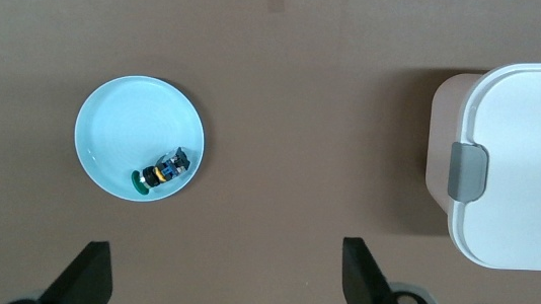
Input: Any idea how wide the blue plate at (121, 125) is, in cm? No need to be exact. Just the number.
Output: 18
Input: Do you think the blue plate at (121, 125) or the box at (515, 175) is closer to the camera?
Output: box
